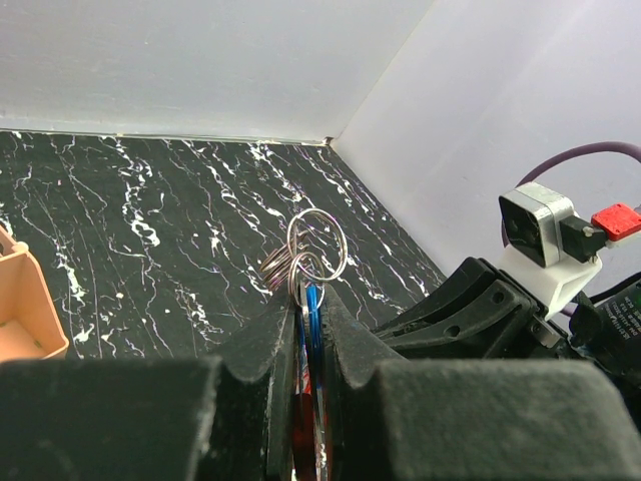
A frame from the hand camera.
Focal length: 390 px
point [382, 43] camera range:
80.1 cm
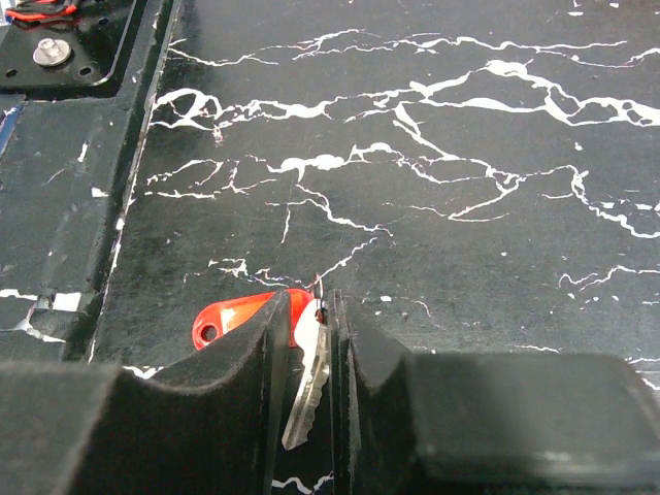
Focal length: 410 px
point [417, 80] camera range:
20.9 cm
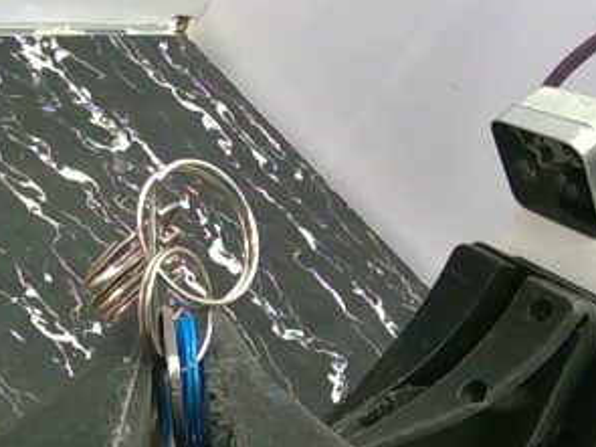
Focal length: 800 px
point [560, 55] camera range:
77.1 cm
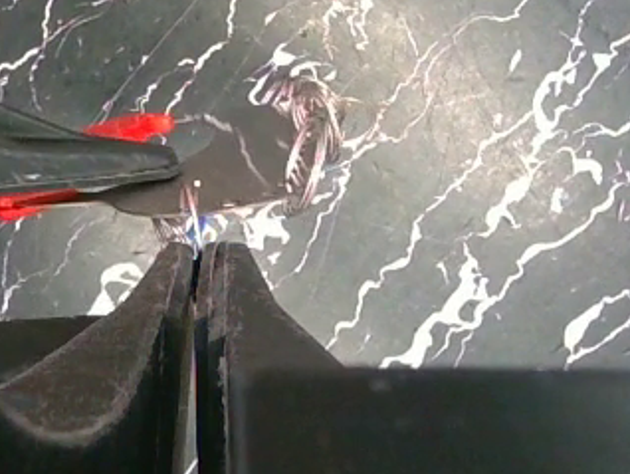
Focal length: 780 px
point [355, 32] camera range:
36.3 cm
